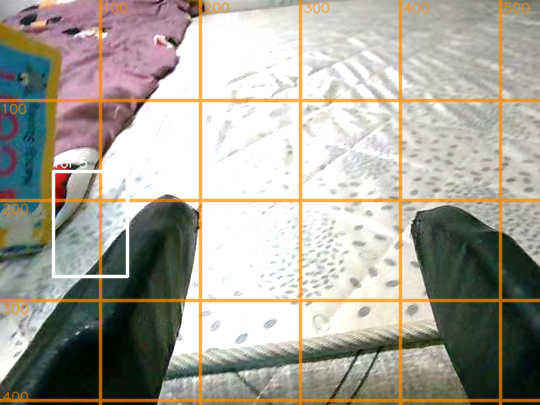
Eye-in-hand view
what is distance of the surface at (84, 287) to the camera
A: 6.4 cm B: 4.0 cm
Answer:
A
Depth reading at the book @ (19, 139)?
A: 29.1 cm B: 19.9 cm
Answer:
A
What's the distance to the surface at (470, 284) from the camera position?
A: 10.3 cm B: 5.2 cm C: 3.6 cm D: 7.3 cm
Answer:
D
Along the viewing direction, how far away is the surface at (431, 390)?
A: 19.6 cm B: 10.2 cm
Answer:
A
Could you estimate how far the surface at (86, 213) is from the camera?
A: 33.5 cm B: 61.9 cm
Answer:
A
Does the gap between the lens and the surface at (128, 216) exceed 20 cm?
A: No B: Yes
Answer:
B
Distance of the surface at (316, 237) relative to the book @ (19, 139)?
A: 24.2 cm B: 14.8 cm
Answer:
A
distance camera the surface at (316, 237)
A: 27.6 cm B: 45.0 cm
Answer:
A
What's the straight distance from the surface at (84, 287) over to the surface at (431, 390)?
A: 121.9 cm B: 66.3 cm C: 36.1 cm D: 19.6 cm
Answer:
D
